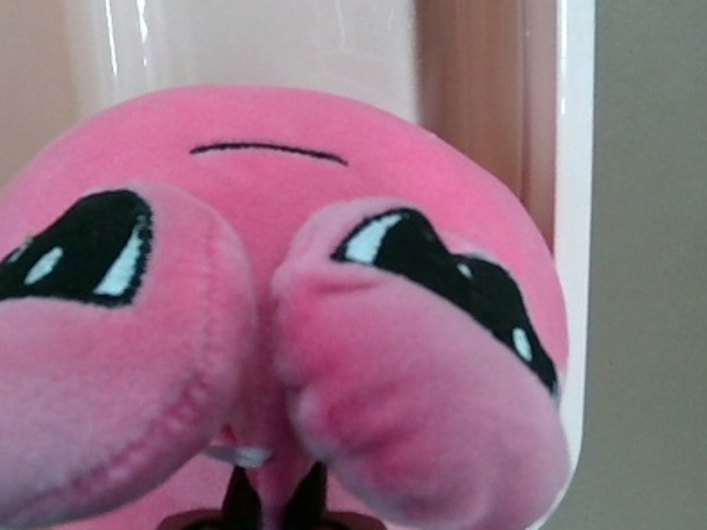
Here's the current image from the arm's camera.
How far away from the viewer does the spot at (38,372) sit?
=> 104 mm
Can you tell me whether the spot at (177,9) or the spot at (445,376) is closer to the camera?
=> the spot at (445,376)
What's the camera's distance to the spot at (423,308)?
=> 115 mm
